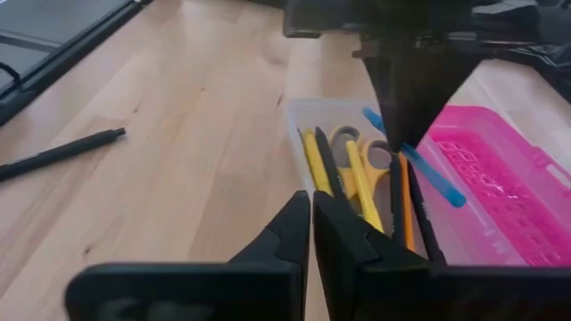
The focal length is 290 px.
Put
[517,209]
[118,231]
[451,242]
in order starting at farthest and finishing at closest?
[517,209] → [451,242] → [118,231]

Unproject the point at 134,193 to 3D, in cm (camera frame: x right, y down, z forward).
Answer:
(-11.6, 2.7, 22.3)

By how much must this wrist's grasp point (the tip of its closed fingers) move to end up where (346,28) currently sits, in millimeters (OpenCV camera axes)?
(25, -94, 58)

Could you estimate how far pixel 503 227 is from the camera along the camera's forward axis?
265mm

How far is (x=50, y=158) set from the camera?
0.226 metres

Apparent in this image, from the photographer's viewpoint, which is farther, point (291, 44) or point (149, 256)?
point (291, 44)

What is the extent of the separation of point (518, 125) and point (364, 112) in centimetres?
26.5

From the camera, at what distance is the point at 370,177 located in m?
0.264

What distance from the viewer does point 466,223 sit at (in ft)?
0.760

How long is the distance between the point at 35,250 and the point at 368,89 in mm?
378

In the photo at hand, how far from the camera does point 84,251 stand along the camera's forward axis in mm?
187

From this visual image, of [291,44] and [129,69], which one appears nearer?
[129,69]

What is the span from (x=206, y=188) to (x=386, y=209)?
0.154m

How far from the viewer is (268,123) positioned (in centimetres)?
31.0

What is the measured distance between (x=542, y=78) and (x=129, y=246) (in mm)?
717

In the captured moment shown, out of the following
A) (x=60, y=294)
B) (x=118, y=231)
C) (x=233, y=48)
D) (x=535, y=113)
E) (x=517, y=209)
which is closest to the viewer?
(x=60, y=294)

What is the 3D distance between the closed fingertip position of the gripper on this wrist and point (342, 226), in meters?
0.033

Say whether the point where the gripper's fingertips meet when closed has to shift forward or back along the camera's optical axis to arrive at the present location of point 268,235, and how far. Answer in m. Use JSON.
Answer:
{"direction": "back", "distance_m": 0.038}

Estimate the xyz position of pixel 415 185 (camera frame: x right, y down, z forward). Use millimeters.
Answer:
(120, 24, 267)

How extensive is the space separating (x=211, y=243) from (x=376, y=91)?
164 millimetres

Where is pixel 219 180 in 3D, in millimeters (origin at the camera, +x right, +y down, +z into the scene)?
(-56, 18, 247)

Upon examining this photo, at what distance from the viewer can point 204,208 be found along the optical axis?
0.226m

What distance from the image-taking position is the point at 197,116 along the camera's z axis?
298mm

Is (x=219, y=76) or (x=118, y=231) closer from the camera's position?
(x=118, y=231)

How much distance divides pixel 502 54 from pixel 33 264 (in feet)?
2.456

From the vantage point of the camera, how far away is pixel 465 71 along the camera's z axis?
7.36 inches

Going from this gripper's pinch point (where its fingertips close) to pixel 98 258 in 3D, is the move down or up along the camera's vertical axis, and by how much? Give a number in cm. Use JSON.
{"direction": "down", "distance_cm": 4.5}
